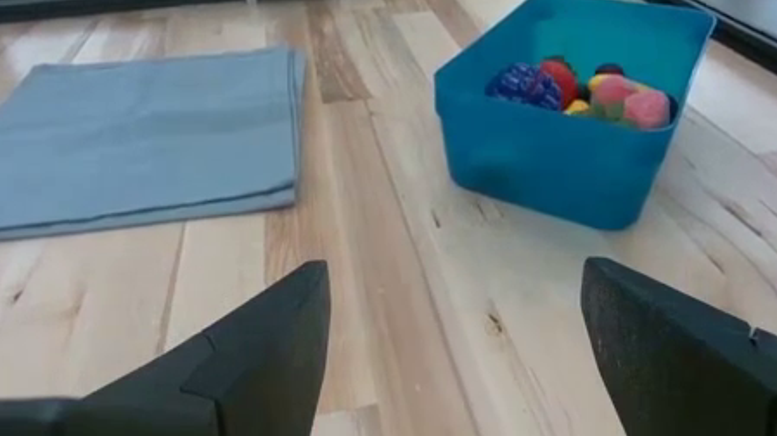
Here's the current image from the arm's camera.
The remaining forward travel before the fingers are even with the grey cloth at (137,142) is 274 millimetres.
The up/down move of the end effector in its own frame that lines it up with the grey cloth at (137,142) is 54 millimetres down.
